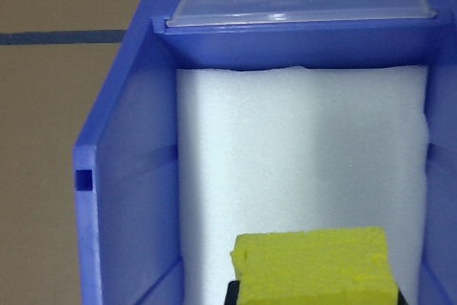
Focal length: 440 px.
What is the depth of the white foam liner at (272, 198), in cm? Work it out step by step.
Actual size ≈ 17.1 cm
Opposite edges: (180, 200), (425, 195)
Apparent size = sqrt((425 - 180)^2 + (200 - 195)^2) = 245 px
Distance from the camera = focal length * actual size / apparent size = 440 * 17.1 / 245 = 30.7 cm
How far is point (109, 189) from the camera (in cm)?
22.4
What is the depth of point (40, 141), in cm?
35.8
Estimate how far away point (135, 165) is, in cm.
25.3
